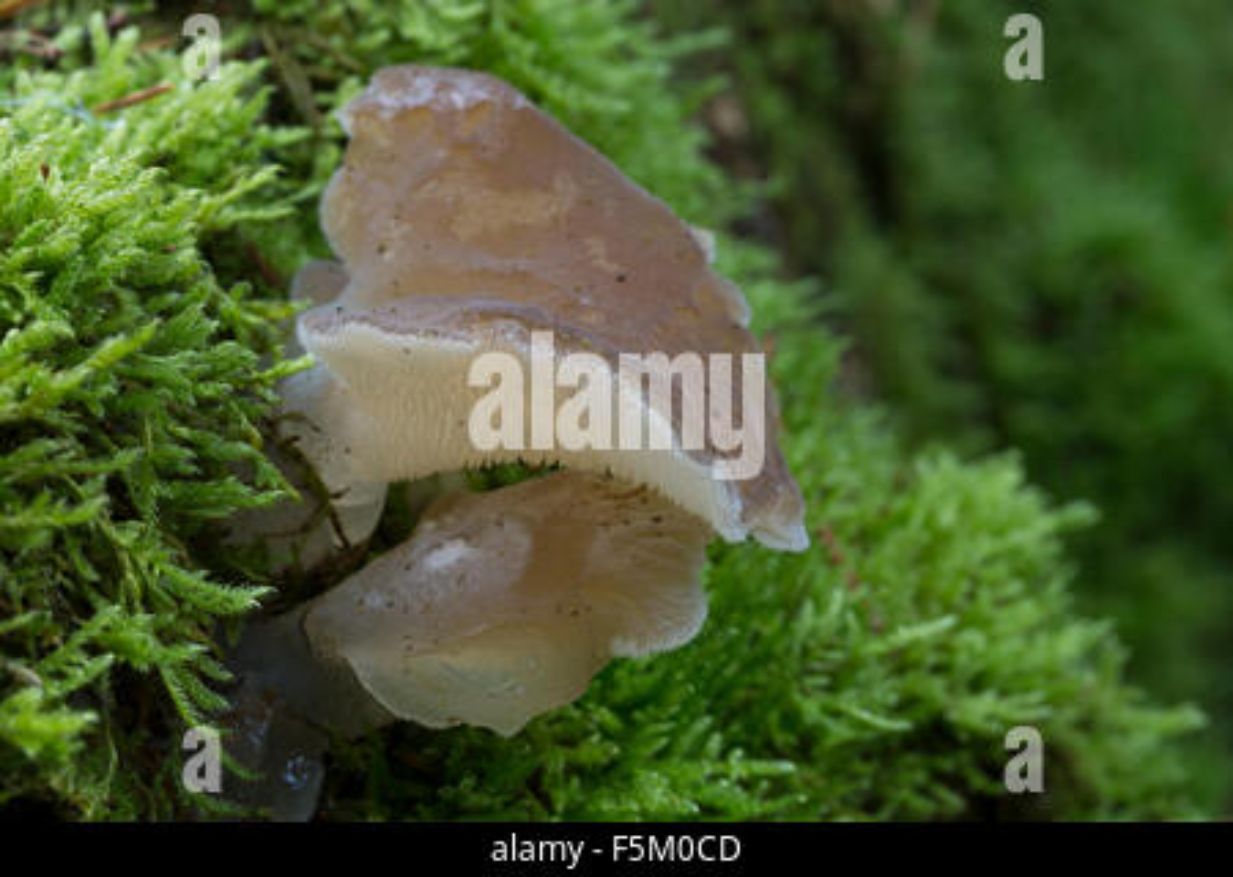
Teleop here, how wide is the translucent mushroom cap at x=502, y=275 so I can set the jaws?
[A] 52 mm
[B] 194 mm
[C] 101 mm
A

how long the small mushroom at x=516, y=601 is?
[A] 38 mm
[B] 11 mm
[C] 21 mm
A

